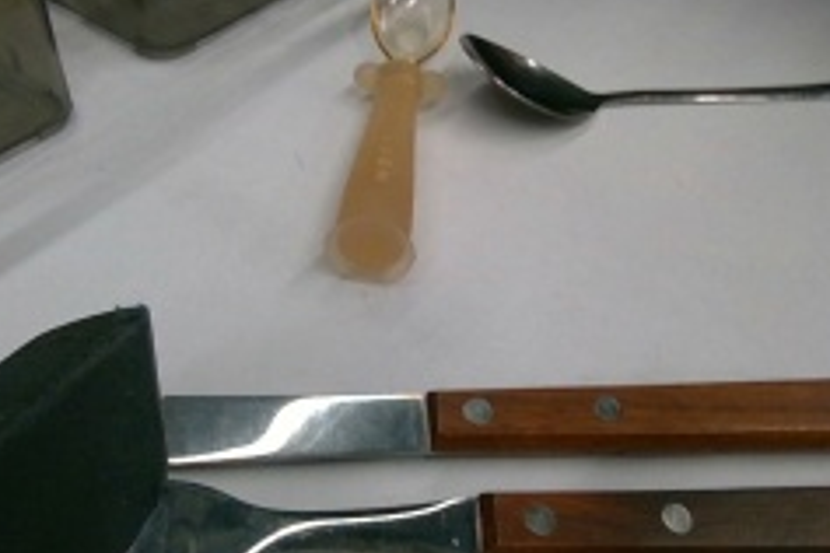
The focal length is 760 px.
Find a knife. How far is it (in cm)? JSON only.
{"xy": [779, 414], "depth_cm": 16.3}
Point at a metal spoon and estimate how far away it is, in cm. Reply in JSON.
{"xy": [530, 82], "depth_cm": 23.6}
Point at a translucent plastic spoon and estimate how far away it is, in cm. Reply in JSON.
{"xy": [372, 253], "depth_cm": 18.3}
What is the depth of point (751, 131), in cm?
25.4
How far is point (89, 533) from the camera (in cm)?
7.5
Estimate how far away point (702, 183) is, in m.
0.231
